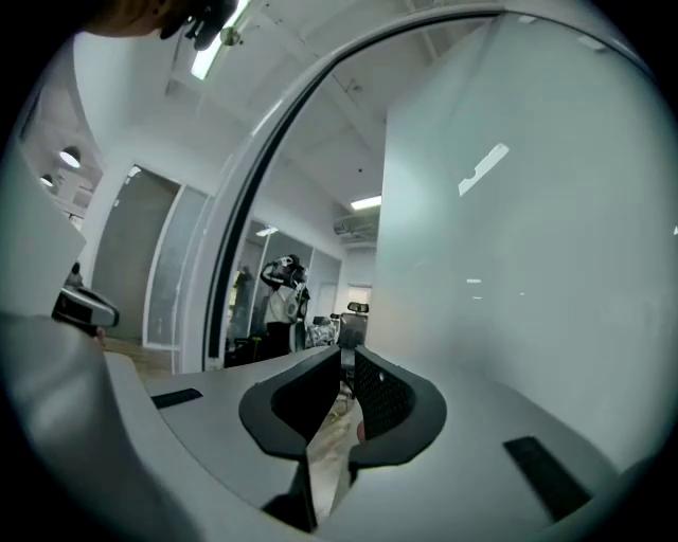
depth reading for the spot at (239, 196) (cm) = 27.5
the spot at (203, 240) depth estimate (cm) = 23.6
3D distance between the spot at (203, 240) and the spot at (234, 242) (cm) = 5.8
the spot at (222, 273) ↔ the spot at (263, 139) distance (cm) = 33.2
camera range to the spot at (222, 273) (cm) = 25.0
estimated depth of the spot at (263, 139) (cm) = 30.4
